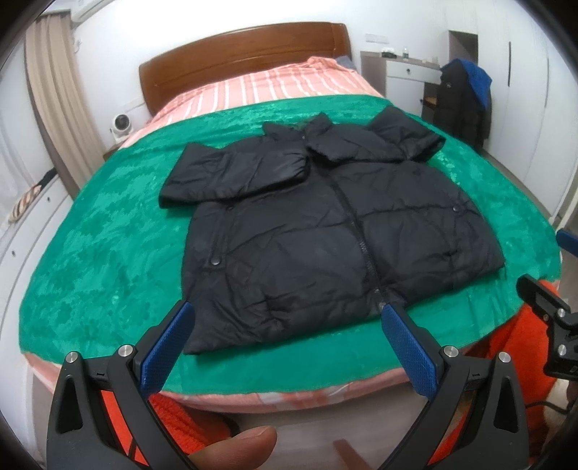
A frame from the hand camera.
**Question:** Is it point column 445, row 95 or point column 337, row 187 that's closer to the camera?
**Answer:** Point column 337, row 187.

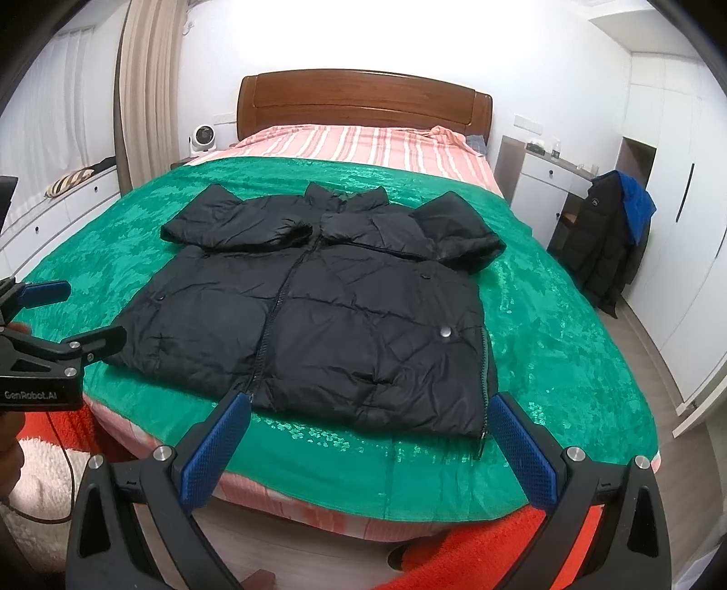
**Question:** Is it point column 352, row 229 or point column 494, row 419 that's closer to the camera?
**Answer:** Point column 494, row 419.

